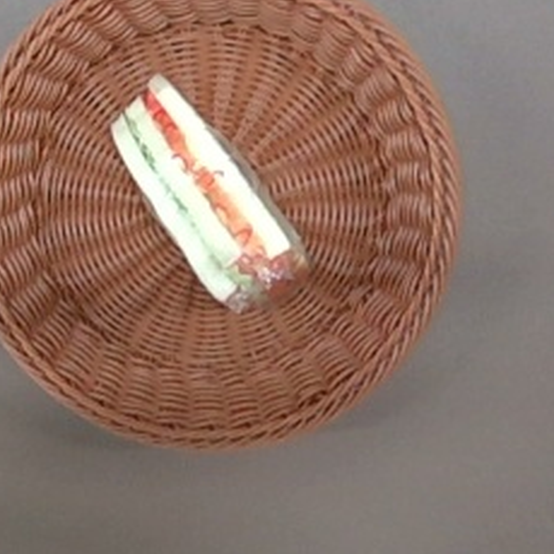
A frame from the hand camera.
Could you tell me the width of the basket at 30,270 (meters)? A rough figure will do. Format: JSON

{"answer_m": 0.29}

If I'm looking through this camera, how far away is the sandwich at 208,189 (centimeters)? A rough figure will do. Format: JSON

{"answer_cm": 50}

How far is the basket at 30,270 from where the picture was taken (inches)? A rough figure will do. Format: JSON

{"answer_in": 23}

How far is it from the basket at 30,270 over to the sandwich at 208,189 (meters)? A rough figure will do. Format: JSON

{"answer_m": 0.14}

